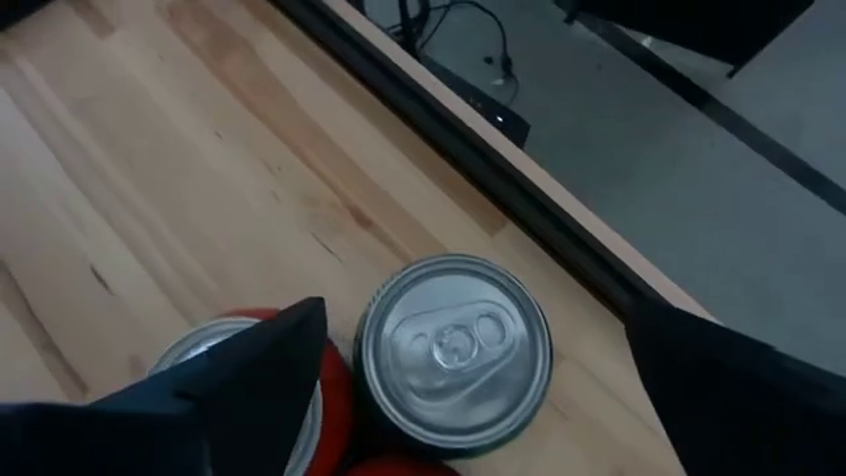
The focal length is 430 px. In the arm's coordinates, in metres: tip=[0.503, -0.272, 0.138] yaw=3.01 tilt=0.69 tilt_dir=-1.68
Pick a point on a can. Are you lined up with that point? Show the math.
Can: at (454, 344)
Where the gripper would land, going straight down: (462, 323)
Error right in the picture ~ -0.002 m
Error up in the picture ~ -0.006 m
Picture right, in the arm's axes = (cos(yaw), sin(yaw)) = (cos(3.01), sin(3.01)) = (-0.991, 0.131)
Picture up, in the arm's axes = (-sin(yaw), cos(yaw)) = (-0.131, -0.991)
Move = error right * picture right + error up * picture up = -0.002 * (-0.991, 0.131) + (-0.006) * (-0.131, -0.991) = (0.003, 0.006) m
Target = tip + move = (0.503, -0.272) + (0.003, 0.006) = (0.506, -0.266) m
Length of the move = sqrt(0.003**2 + 0.006**2) = 0.007 m
Lined up (within 0.02 m)? 0.007 < 0.02, so yes
